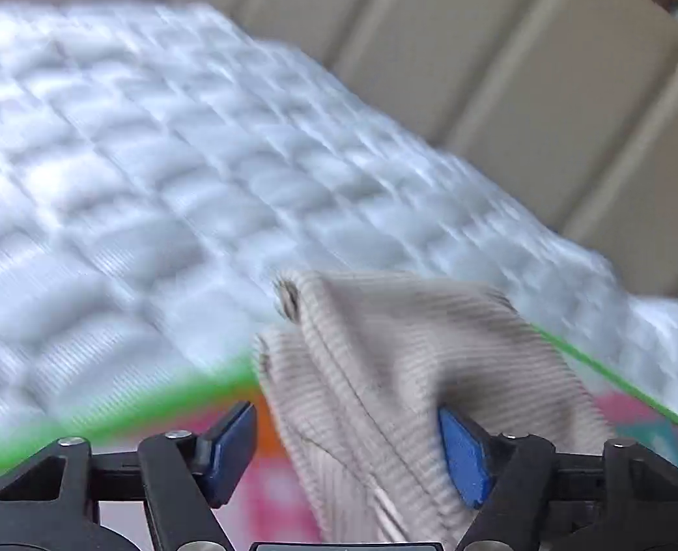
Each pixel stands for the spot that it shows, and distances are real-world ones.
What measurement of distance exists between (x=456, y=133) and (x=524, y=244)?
7.39 inches

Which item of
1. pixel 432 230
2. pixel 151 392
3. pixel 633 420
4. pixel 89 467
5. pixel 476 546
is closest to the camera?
pixel 476 546

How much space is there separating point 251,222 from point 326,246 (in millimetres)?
54

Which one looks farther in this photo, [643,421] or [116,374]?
[643,421]

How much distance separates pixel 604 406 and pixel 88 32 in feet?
1.938

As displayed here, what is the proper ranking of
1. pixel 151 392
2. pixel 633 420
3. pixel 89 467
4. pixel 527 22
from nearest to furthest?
pixel 89 467 → pixel 151 392 → pixel 633 420 → pixel 527 22

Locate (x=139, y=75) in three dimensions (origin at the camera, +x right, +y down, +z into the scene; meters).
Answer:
(-0.184, -0.185, 0.397)

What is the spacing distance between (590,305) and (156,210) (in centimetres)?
42.2

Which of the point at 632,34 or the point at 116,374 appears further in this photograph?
the point at 632,34

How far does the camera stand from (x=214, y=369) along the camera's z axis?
0.689ft

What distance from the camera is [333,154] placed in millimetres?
441

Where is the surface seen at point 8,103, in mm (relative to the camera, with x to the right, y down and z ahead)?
(-247, -131, 287)

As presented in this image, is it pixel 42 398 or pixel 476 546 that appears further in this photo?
pixel 42 398

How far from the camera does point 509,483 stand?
76 millimetres

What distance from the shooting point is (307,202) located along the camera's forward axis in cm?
35.9

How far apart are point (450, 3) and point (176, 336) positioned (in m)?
0.537

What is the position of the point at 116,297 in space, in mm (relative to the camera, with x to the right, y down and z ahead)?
(-107, 10, 218)

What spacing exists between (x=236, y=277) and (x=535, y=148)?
44.3 centimetres

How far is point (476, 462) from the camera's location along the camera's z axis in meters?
0.098

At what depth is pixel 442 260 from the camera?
384mm

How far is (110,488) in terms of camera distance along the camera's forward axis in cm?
8.4

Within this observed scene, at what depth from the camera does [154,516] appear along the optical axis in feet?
0.225

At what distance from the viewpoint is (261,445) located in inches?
7.51
